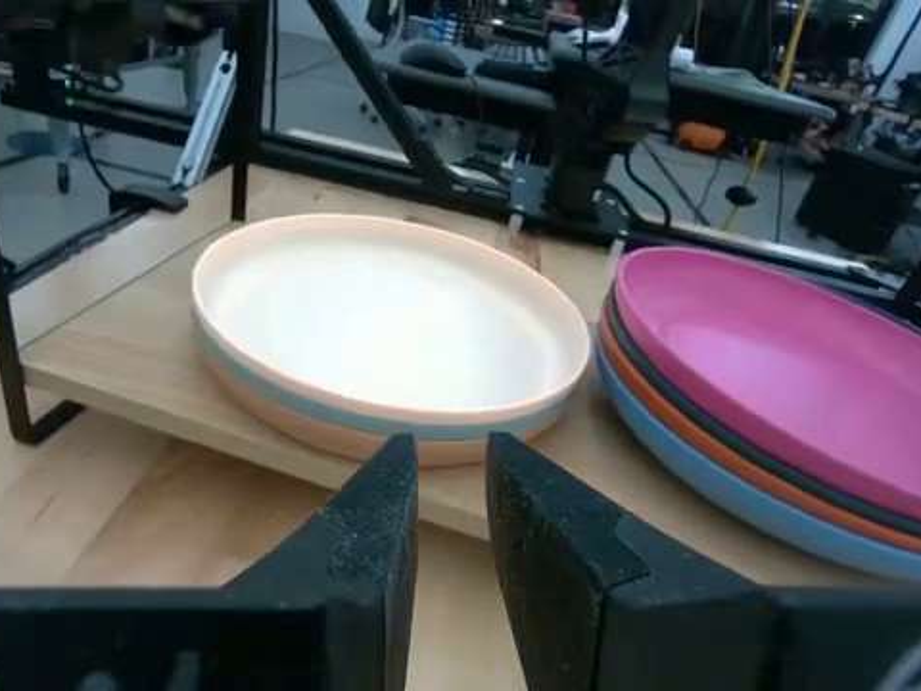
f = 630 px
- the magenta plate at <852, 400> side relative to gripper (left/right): right
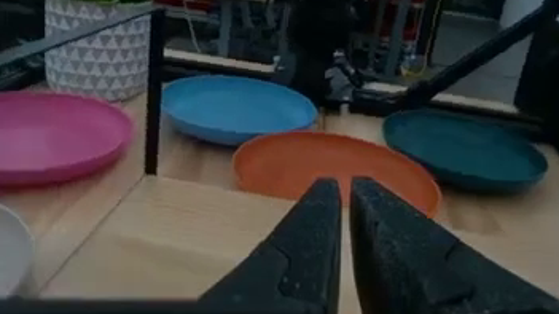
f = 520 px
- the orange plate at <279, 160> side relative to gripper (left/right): left
